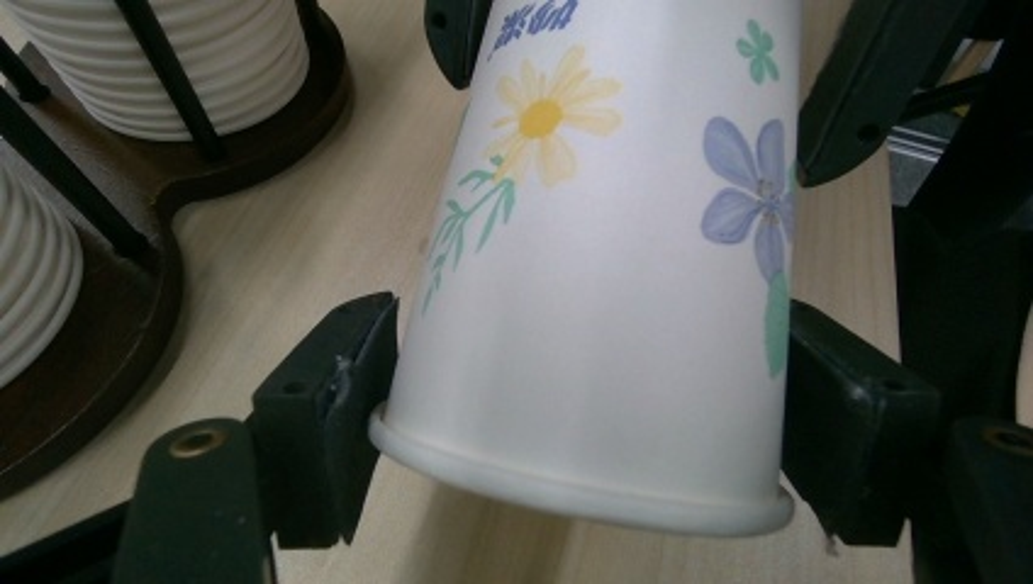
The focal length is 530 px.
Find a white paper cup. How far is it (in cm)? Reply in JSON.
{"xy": [585, 400], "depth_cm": 5.3}
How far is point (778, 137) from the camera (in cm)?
6.3
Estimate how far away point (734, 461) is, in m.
0.056
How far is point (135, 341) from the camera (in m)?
0.134
